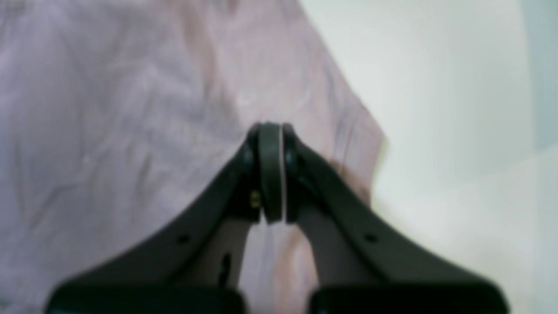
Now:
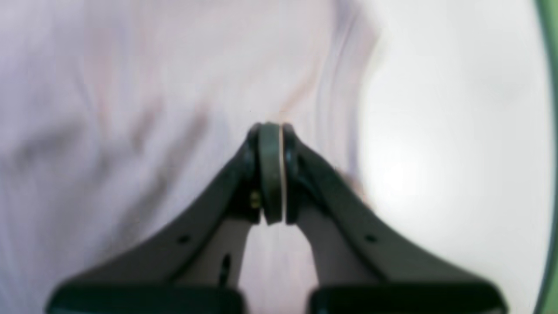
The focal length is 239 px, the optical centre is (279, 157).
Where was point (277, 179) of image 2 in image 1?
moved
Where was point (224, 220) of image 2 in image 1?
on the gripper
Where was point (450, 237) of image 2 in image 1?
out of view
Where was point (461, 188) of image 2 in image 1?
out of view
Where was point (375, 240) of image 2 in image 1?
on the gripper
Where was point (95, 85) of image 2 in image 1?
out of view
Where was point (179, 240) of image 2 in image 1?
on the gripper
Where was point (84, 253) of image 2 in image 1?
out of view
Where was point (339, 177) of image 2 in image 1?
on the gripper
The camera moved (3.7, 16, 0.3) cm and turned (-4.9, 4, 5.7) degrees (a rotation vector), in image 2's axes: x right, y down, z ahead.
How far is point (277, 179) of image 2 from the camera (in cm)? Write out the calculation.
Match in image 1: it moved, so can't triangulate
Estimated depth ≈ 9.2 cm
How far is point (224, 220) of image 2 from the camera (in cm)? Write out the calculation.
Match in image 1: it moves with the camera, so can't triangulate
Estimated depth ≈ 6.8 cm
